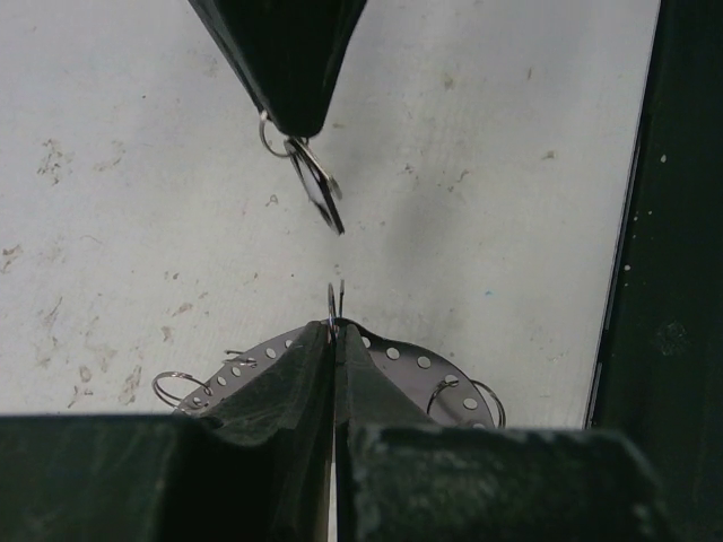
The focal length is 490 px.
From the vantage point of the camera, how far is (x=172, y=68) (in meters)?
0.324

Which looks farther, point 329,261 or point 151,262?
point 151,262

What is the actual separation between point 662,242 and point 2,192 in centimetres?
40.1

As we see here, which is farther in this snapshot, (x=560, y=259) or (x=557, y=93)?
(x=557, y=93)

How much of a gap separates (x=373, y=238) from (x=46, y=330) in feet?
0.675

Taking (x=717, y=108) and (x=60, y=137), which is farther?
(x=60, y=137)

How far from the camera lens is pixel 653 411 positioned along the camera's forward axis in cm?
20.7

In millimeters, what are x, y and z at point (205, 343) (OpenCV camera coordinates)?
(-85, 39, 262)

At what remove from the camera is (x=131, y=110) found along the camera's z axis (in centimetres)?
32.2

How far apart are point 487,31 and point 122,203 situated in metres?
0.241

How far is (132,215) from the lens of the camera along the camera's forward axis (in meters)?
0.297

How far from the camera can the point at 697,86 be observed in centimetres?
24.1

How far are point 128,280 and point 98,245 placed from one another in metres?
0.035

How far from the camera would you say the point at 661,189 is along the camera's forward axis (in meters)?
0.232

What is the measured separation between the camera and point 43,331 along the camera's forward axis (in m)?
0.289

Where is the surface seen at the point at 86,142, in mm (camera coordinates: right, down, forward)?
(-185, -86, 324)

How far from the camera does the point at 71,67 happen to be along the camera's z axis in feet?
1.142

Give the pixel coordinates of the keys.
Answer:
(321,195)
